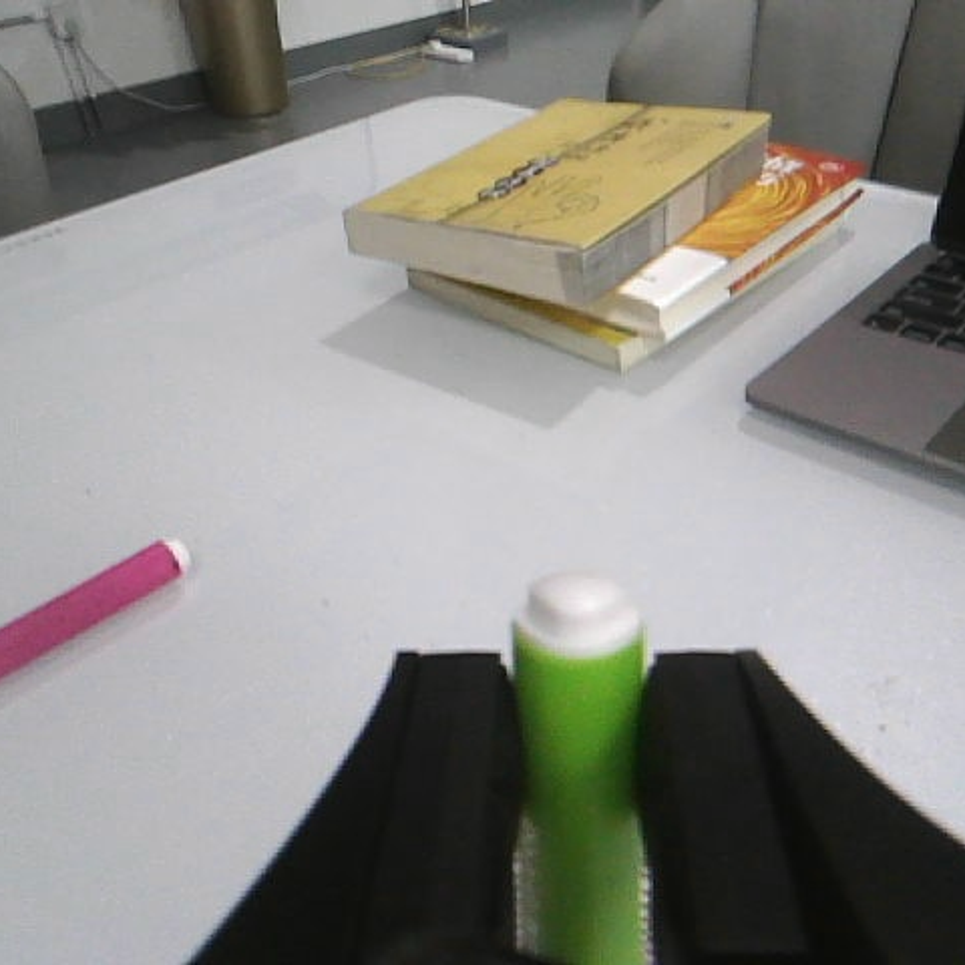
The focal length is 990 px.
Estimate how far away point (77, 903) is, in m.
0.27
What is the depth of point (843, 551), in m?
0.37
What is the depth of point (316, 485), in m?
0.41
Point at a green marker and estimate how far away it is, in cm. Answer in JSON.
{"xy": [577, 632], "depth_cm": 10.8}
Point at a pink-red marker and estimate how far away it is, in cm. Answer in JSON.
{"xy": [105, 594], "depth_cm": 34.3}
